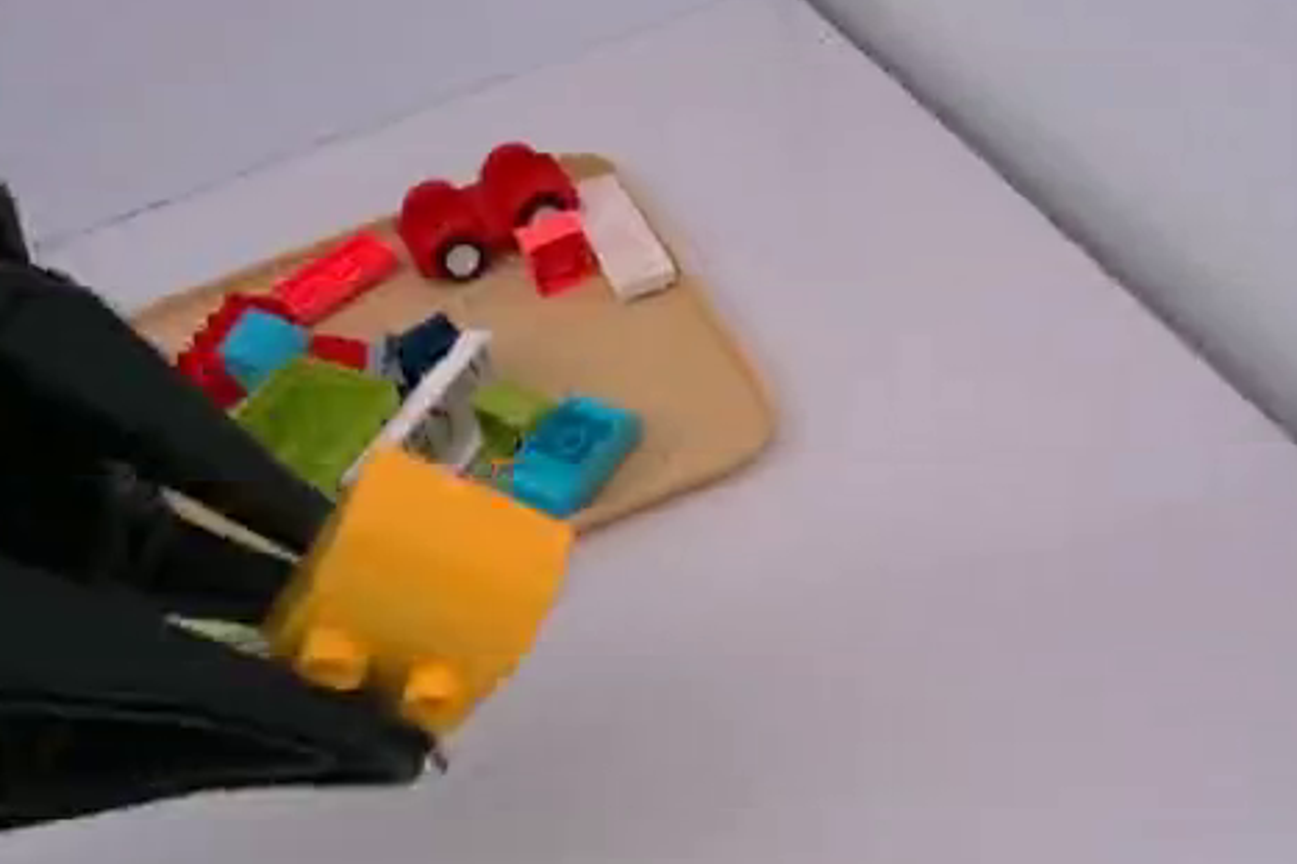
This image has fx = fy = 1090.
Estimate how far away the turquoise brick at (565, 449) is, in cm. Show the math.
Actual size: about 4.3 cm
Edge pixels: (531, 422), (607, 482)
Size in the image = sqrt((607 - 531)^2 + (482 - 422)^2) = 97 px
Depth = focal length * actual size / size in the image = 1090 * 4.3 / 97 = 48.3 cm
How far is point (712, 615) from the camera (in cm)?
43.3
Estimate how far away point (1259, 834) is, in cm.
34.8
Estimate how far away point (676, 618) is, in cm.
43.5
